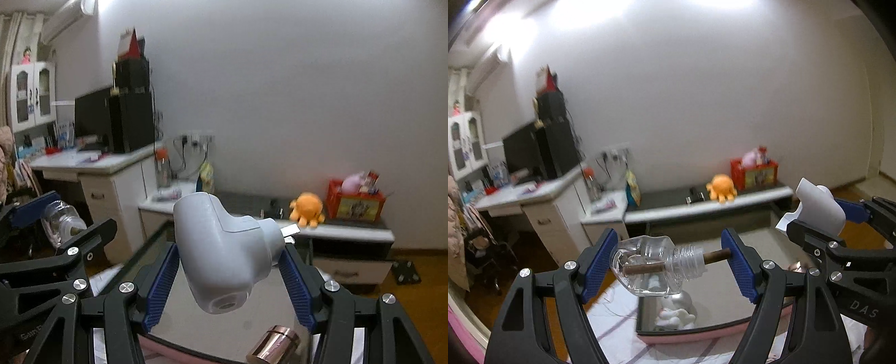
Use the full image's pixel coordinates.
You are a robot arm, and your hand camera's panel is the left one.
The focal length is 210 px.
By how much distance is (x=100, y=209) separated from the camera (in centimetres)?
103.6

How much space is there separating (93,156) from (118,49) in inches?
27.08

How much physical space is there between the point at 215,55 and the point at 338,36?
2.422ft

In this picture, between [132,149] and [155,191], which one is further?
[155,191]

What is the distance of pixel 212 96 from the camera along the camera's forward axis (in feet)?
3.88

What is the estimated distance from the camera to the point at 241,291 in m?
0.08

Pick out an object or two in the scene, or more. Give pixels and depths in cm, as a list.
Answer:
- orange plush (307,209): 96.1 cm
- white desk (102,178): 93.9 cm
- copper-coloured cylinder (273,344): 16.8 cm
- white plastic gadget (221,253): 8.6 cm

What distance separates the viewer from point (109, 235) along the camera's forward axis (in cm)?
12.6

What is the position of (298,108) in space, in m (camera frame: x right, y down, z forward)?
(0.414, -0.420, 1.076)

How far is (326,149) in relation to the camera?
3.636 ft

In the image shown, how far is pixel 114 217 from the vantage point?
102.1 centimetres

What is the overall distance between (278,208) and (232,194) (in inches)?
13.53

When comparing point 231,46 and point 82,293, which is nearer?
point 82,293

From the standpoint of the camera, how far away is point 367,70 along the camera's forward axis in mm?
864

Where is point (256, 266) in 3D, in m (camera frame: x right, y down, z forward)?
(0.015, 0.039, 0.093)

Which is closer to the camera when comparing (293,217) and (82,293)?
(82,293)

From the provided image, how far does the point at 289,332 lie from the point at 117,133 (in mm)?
1202

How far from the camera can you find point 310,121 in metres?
1.08
